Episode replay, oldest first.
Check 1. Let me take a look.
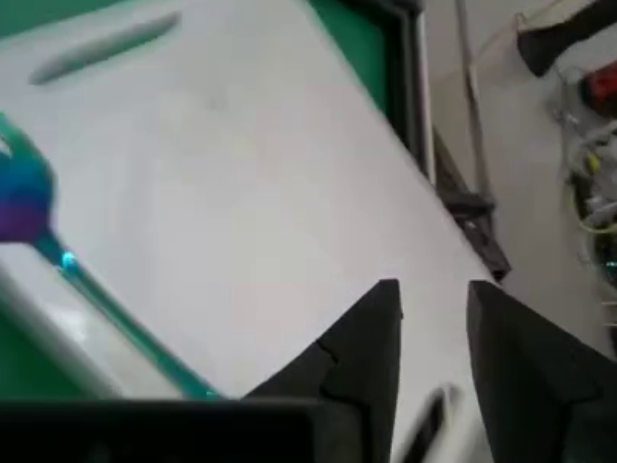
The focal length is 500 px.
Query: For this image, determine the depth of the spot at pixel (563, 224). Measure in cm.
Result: 217.2 cm
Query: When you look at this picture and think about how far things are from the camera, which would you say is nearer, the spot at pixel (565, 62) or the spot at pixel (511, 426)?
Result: The spot at pixel (511, 426)
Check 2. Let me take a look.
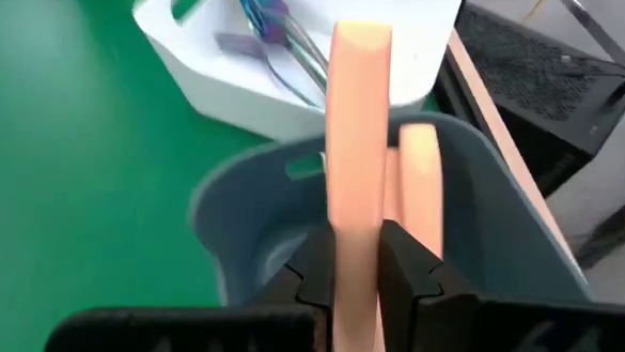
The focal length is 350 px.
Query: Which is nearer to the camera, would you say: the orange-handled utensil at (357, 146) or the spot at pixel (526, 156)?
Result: The orange-handled utensil at (357, 146)
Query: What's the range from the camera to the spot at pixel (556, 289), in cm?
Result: 14.0 cm
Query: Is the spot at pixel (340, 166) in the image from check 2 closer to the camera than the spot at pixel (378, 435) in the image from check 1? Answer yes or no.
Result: No
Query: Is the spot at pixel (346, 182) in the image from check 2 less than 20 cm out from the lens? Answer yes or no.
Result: Yes
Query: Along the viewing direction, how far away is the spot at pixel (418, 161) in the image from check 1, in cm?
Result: 32.8 cm
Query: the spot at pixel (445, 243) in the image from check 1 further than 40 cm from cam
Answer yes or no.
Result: No
